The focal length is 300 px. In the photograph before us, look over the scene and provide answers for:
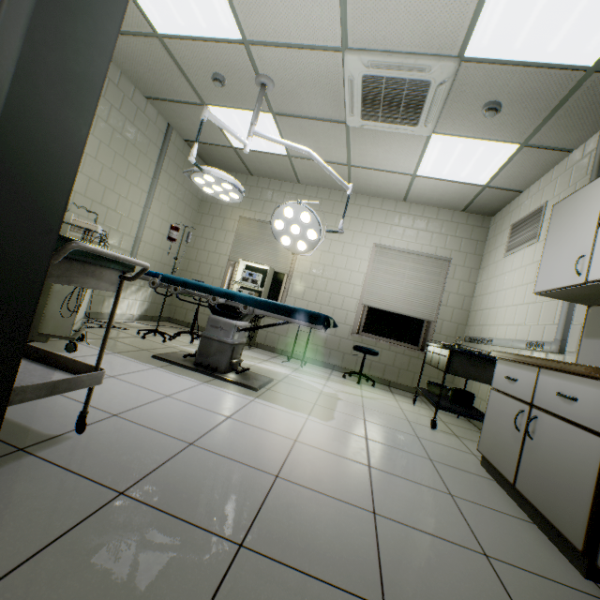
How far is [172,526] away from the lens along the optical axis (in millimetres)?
1058

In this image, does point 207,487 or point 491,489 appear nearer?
point 207,487

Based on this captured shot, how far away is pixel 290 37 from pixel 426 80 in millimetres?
1320

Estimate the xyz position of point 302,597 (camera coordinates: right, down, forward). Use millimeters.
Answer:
(7, 910, 917)

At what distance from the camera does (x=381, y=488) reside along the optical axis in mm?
1688

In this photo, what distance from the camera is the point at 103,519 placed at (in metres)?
1.01

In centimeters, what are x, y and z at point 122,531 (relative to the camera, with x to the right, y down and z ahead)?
(-58, 76, 99)

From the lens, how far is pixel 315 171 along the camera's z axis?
5188 mm

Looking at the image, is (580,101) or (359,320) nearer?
(580,101)

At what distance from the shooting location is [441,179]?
14.7 feet

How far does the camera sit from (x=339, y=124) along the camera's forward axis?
381 cm

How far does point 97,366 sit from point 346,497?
1.41 m

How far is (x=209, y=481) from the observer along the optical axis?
53.5 inches

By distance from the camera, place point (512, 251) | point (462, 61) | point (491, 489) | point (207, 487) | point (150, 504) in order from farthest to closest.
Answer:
1. point (512, 251)
2. point (462, 61)
3. point (491, 489)
4. point (207, 487)
5. point (150, 504)

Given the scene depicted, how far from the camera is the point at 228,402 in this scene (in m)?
2.42

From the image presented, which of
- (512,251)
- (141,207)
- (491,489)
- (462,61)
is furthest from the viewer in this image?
(141,207)

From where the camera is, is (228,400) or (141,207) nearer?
(228,400)

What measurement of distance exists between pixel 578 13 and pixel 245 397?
373 cm

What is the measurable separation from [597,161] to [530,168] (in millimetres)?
1022

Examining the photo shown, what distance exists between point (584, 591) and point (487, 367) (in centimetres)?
208

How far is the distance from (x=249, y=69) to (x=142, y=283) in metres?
3.68

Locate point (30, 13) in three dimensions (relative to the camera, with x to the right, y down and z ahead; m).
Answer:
(-0.67, -0.72, 0.75)

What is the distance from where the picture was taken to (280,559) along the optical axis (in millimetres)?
1037
